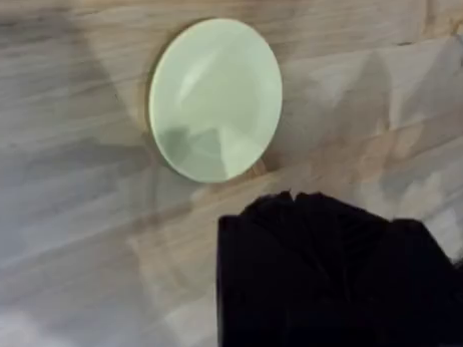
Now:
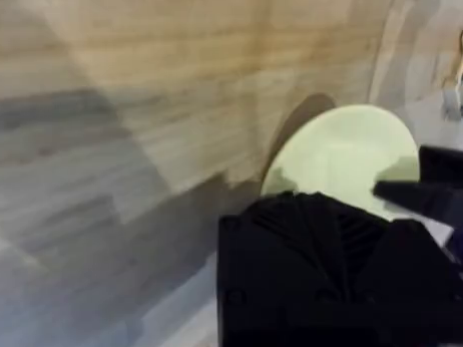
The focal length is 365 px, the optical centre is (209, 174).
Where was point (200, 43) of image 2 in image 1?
out of view
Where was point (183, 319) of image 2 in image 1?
[78, 202]
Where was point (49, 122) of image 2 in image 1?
out of view
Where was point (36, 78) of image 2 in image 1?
out of view
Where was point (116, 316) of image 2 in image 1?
[5, 180]
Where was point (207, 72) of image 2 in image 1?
[61, 4]
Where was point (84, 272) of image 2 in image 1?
out of view
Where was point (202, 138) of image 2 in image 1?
[67, 56]
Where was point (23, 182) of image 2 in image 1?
out of view
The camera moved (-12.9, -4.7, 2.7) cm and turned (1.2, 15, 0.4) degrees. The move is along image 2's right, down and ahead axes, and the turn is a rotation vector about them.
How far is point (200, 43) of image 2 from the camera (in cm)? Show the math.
Match in image 1: out of view, so can't triangulate
Depth by eye ≈ 13.8 cm
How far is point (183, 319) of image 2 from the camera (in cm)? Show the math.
Match in image 1: (78, 202)
Lens distortion: small
Corrected for the turn = (78, 202) rotated by (-1.2, -15, -0.4) degrees = (-44, 216)
Shift in x = -44 - 183 = -227 px
Pixels from centre = -44 - 209 = -253 px
Depth = (focal length · move right - pixels from centre · move ahead) / shift = (365 · (-12.9) - (-253) · 2.7) / (-227) = (-4708.5 - (-683.1)) / (-227) = -4025.4 / (-227) = 17.7 cm
